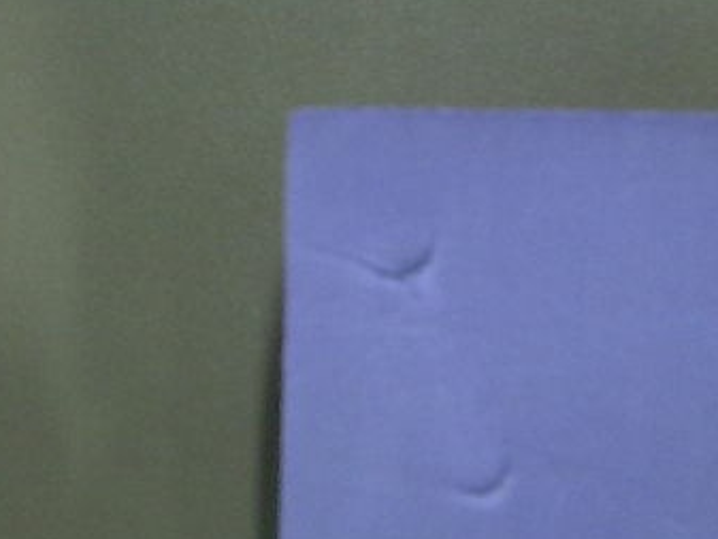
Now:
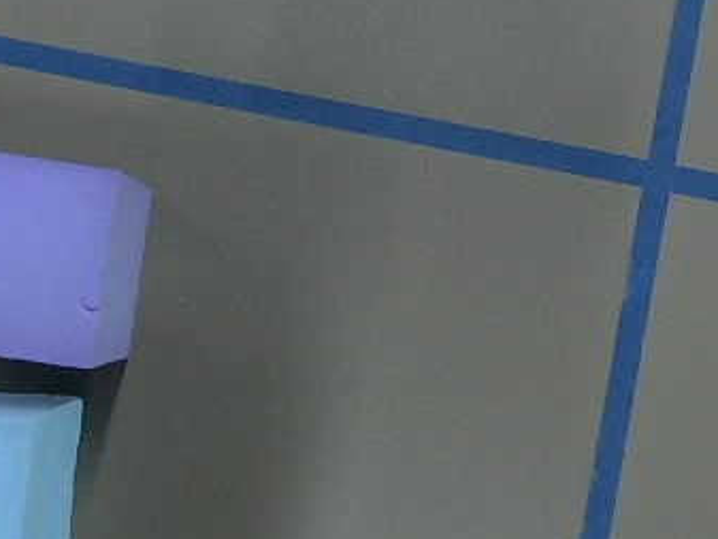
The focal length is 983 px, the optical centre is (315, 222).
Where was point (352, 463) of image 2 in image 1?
out of view
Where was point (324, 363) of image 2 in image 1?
out of view
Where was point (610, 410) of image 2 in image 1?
out of view
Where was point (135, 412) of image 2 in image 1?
out of view
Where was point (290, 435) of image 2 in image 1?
out of view
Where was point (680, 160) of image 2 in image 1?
out of view
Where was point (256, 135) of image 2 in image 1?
out of view
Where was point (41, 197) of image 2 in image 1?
[645, 217]
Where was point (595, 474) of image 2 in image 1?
out of view
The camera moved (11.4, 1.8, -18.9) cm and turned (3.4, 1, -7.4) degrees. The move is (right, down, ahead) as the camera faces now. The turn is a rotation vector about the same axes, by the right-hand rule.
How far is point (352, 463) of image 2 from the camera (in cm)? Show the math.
In image 1: out of view, so can't triangulate
Depth by eye ≈ 34.8 cm
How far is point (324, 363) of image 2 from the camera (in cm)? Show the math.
In image 1: out of view, so can't triangulate
Depth by eye ≈ 35.0 cm
